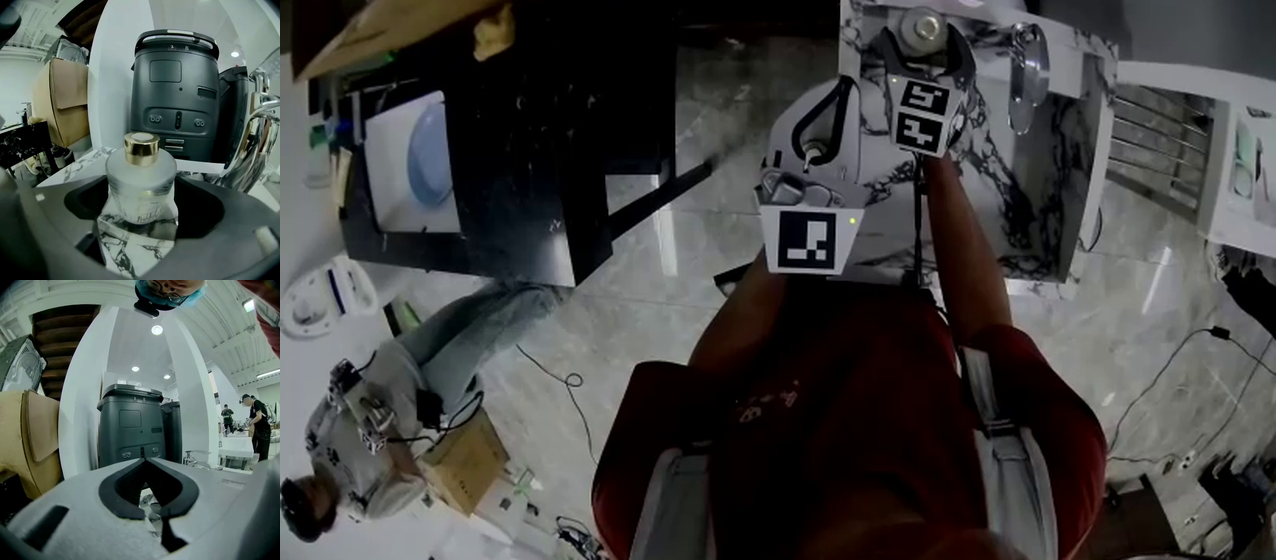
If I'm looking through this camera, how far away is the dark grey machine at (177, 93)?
That's 34.2 cm.
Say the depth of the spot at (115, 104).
The camera is 54.4 cm from the spot at (115, 104).
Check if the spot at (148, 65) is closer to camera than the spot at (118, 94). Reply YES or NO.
YES
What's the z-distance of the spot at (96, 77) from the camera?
It's about 34.8 cm away.
